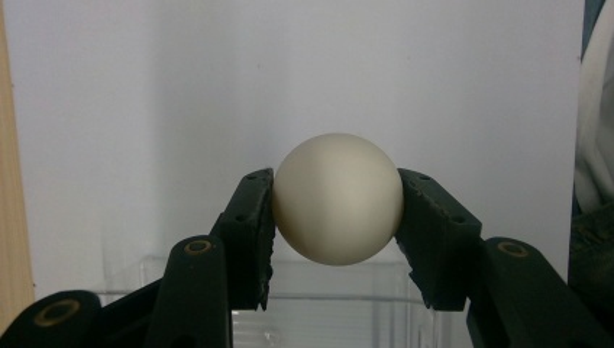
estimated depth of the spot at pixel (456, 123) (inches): 10.3
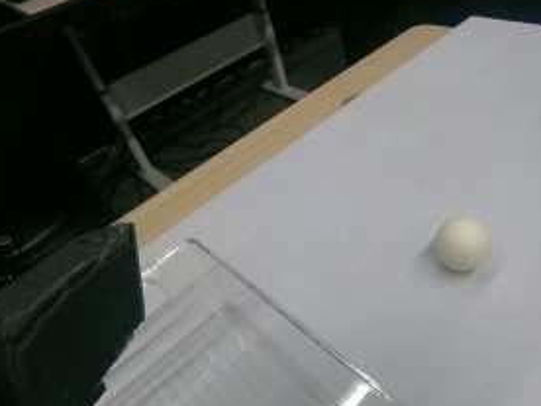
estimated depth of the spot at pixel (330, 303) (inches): 12.9
